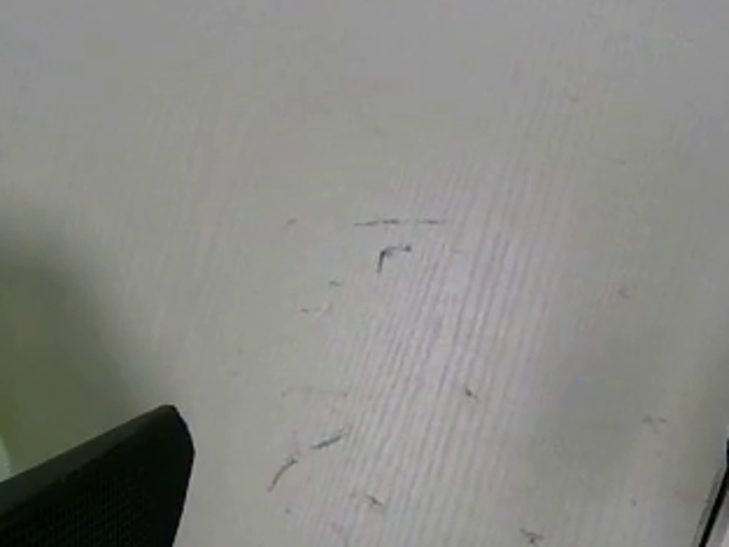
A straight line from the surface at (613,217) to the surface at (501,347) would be 5.4 centimeters long.
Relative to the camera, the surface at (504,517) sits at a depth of 28.5 centimeters.
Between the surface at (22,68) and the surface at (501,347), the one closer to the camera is the surface at (501,347).
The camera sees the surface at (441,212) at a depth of 30.0 centimeters.
